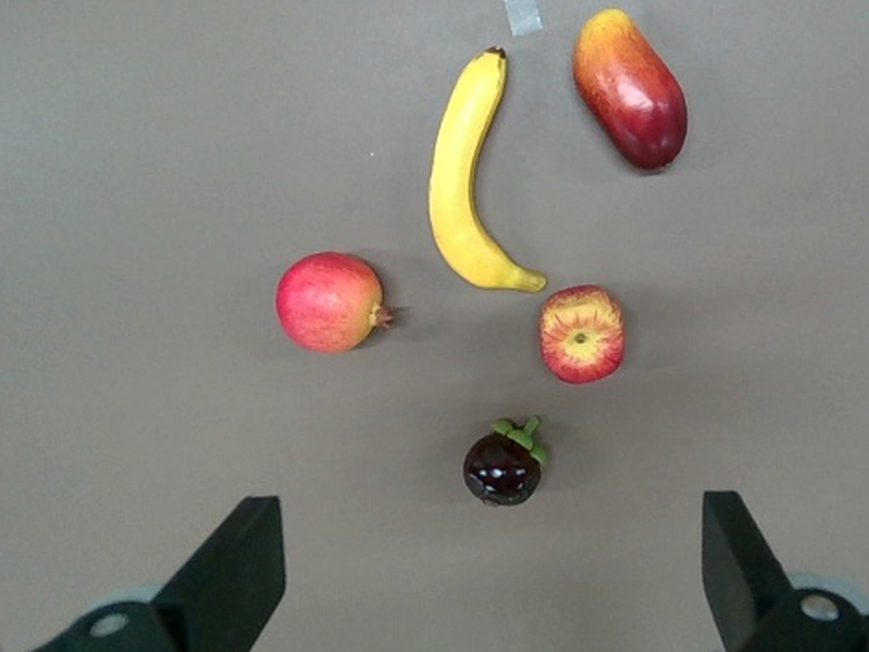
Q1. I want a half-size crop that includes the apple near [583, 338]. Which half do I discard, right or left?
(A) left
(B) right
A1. A

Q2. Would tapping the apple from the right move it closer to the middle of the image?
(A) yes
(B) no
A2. A

